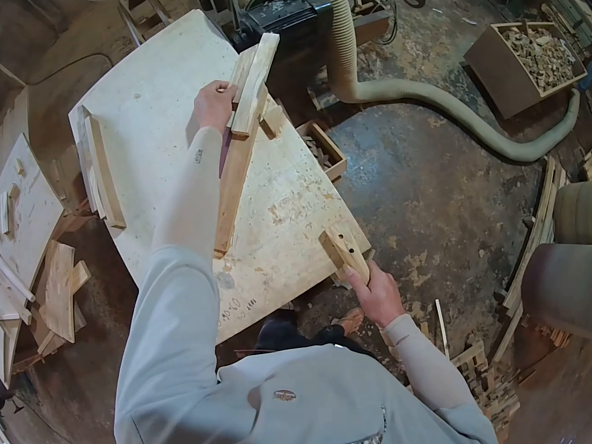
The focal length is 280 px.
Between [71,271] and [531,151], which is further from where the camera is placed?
[531,151]

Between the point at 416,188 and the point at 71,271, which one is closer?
the point at 71,271

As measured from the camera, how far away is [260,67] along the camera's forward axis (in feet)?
1.794

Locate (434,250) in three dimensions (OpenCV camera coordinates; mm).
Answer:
(817, 158, 1480)

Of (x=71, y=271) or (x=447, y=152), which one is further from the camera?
(x=447, y=152)

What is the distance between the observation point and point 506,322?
138.2cm

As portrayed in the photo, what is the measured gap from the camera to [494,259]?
1.488 meters

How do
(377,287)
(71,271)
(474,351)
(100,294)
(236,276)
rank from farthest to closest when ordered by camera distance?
(100,294)
(474,351)
(71,271)
(236,276)
(377,287)

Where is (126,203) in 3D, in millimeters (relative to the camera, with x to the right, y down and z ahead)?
(-413, -50, 582)

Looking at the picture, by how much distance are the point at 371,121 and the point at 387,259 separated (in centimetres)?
82.3

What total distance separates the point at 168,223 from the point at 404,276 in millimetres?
1426

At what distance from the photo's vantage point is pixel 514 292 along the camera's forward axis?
1318 mm

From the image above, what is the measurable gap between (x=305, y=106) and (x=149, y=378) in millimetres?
1381

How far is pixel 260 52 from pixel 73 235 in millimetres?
1834

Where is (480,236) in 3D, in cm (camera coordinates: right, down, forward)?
(116.9, 7.8, 145.9)

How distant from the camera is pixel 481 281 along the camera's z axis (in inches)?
57.39

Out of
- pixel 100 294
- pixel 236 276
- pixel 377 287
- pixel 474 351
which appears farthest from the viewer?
pixel 100 294

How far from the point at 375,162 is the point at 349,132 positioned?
0.763 feet

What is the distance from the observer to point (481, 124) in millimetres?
1504

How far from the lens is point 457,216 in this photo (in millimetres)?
1511

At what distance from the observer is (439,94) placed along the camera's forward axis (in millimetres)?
1525

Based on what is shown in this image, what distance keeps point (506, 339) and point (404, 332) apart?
158.0cm

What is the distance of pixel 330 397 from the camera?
0.289 metres
